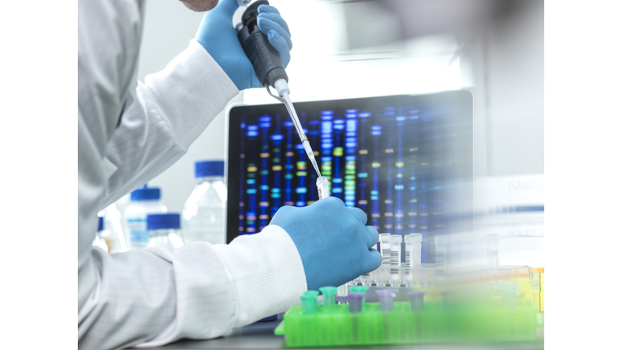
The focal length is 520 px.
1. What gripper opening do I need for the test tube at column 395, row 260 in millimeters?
To fit around the test tube at column 395, row 260, the fingers should spread 10 mm.
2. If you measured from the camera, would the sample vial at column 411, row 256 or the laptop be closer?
In this photo, of the sample vial at column 411, row 256 and the laptop, the one closer to the camera is the sample vial.
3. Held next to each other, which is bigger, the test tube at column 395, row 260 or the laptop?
The bigger of the two, the test tube at column 395, row 260 or the laptop, is the laptop.
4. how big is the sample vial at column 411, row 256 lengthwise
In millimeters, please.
Along its longest axis, the sample vial at column 411, row 256 measures 51 mm.
